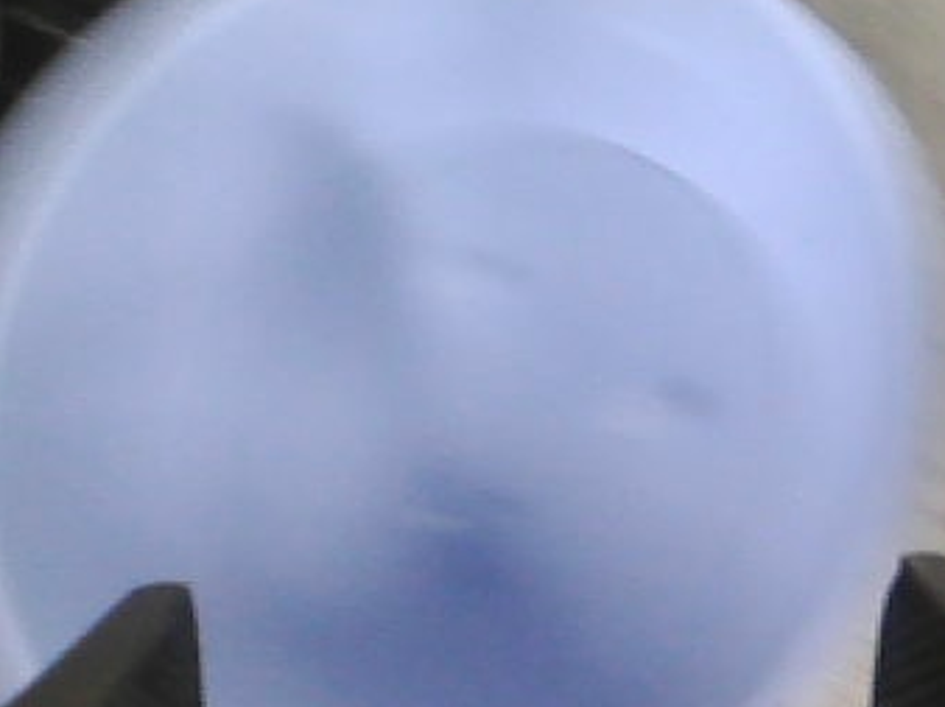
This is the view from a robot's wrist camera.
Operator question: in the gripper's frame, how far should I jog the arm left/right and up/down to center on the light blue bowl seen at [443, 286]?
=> 1.8 cm left, 2.0 cm down
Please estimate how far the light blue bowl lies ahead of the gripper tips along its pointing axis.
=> 15.1 cm
